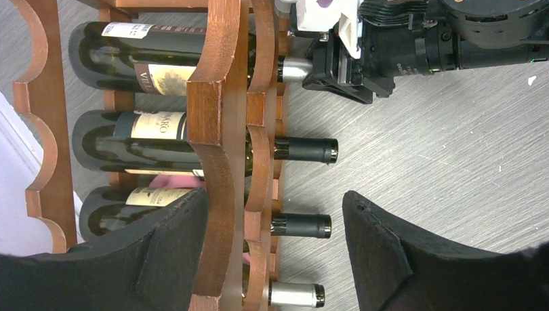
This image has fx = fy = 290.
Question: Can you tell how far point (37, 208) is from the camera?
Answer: 10.4 inches

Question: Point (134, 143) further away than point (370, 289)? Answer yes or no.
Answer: yes

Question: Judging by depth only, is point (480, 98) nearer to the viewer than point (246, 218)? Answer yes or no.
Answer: no

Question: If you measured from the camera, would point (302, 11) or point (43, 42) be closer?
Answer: point (302, 11)

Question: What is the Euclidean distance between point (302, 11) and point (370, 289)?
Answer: 5.3 inches

